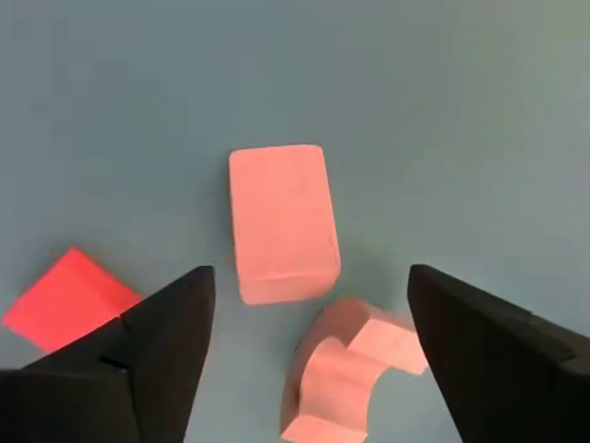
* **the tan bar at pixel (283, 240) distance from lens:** 123 millimetres
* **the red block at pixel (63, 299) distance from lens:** 130 millimetres
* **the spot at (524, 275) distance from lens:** 161 millimetres
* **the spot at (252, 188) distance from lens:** 126 millimetres
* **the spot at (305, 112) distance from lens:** 127 millimetres
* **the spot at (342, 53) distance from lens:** 122 millimetres
